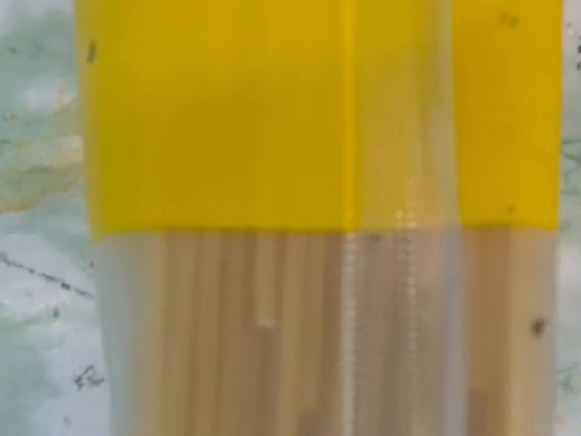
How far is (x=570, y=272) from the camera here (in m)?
0.116

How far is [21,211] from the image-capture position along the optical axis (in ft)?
0.362

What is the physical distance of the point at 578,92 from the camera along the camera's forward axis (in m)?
0.119

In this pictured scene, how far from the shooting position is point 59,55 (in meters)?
0.113
